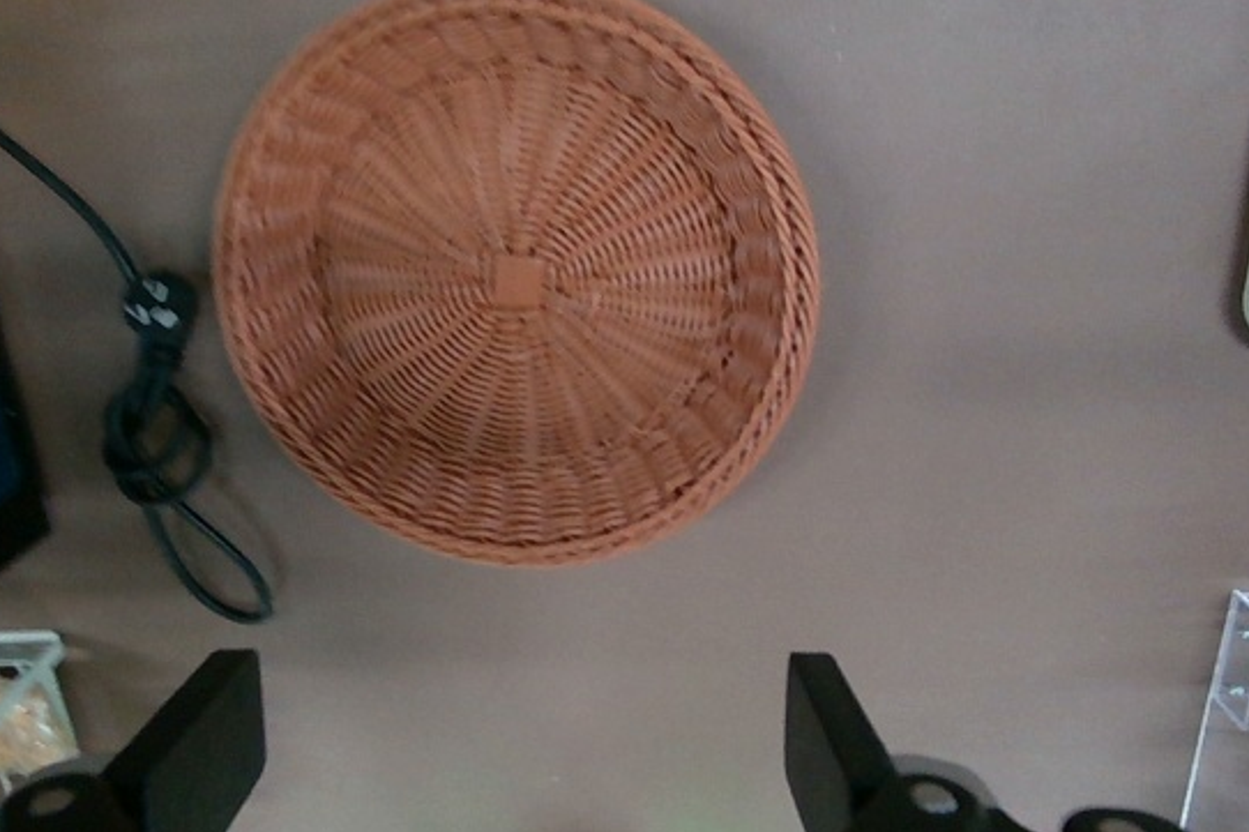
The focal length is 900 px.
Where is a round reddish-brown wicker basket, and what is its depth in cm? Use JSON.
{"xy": [517, 252], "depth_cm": 47.1}
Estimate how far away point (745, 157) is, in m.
0.412
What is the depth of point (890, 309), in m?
0.480
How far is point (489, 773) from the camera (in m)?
0.604
